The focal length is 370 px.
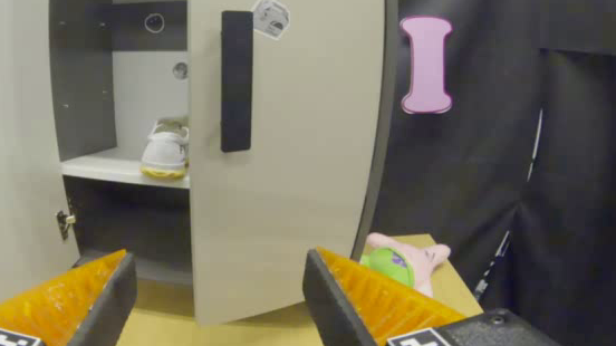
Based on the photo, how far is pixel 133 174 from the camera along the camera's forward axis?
0.49 m

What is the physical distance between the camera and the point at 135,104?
27.47 inches

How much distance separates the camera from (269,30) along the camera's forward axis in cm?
34.6

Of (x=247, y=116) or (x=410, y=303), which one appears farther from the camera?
(x=247, y=116)

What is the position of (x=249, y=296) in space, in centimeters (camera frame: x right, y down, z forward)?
(-7.3, 20.3, 48.4)

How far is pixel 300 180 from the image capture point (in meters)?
0.44

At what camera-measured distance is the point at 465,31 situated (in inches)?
36.26

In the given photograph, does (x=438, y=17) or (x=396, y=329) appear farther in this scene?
(x=438, y=17)

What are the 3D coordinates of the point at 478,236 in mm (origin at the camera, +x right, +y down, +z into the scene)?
(627, 274, 1175)

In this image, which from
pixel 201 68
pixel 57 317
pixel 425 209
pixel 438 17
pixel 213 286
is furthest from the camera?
pixel 425 209

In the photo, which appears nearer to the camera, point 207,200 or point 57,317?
point 57,317

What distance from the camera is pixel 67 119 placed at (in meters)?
0.49

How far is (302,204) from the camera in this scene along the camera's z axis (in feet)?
1.51

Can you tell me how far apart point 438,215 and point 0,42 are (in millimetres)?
1228

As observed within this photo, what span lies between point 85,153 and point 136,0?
1.258 feet

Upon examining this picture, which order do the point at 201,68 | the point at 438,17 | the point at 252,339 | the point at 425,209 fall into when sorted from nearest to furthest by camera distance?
the point at 201,68, the point at 252,339, the point at 438,17, the point at 425,209

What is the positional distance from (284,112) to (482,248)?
44.63 inches

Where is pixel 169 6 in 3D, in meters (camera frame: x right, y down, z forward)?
(-0.272, -0.386, 0.616)

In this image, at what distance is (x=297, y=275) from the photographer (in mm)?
509

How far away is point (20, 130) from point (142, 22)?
1.324 ft

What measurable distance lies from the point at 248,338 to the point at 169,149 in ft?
1.33

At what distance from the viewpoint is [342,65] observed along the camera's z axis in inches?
16.04

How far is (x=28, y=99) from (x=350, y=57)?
0.44 metres
